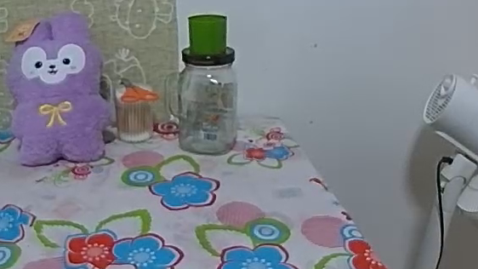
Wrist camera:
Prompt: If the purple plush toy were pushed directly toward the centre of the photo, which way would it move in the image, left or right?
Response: right

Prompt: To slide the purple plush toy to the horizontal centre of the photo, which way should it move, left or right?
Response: right

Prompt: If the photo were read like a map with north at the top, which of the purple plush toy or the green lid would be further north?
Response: the green lid

